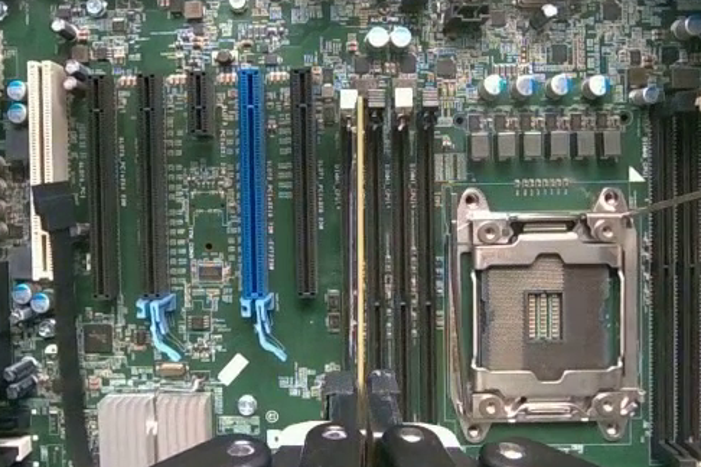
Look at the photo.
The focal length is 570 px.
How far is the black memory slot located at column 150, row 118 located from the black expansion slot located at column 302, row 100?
2.4 inches
